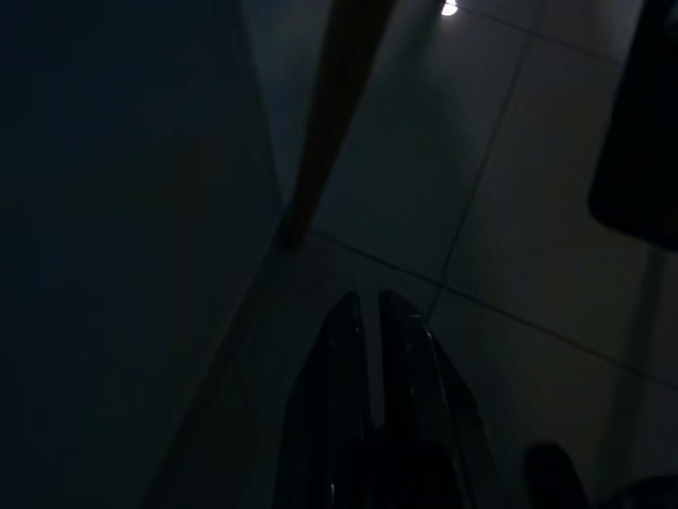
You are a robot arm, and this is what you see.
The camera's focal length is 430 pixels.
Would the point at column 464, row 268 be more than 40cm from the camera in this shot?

Yes

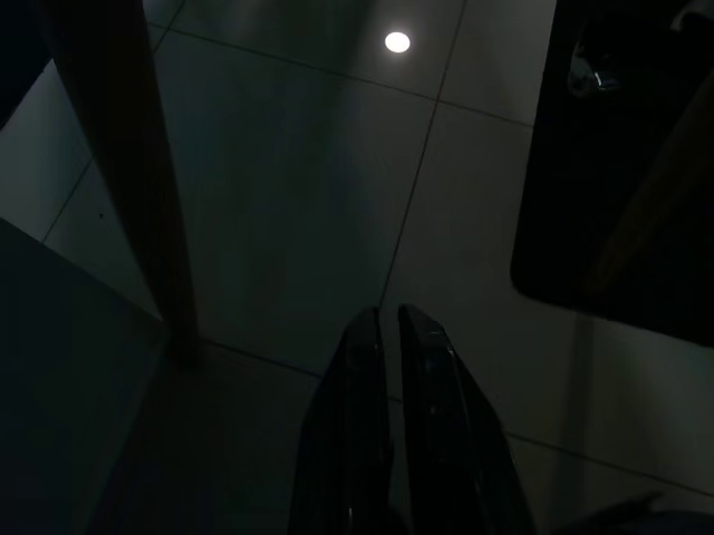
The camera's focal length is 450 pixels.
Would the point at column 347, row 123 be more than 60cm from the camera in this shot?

Yes

